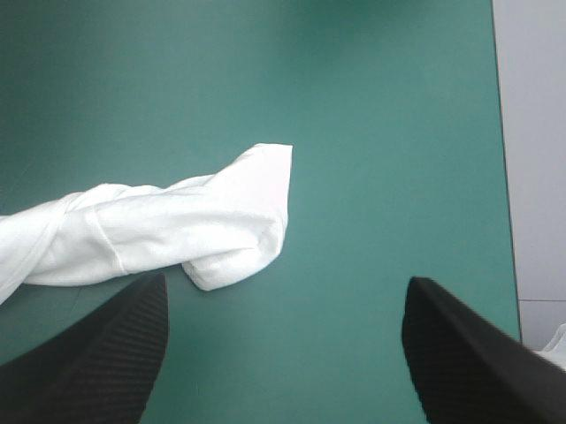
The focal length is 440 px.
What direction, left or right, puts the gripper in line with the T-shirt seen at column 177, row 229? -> left
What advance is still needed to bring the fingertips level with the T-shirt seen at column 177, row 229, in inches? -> 7.1
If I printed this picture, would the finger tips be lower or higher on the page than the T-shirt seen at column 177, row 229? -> lower
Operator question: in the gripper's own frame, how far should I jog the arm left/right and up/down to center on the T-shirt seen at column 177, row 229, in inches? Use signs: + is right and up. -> (-3.1, -2.5)
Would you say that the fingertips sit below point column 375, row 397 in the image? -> no
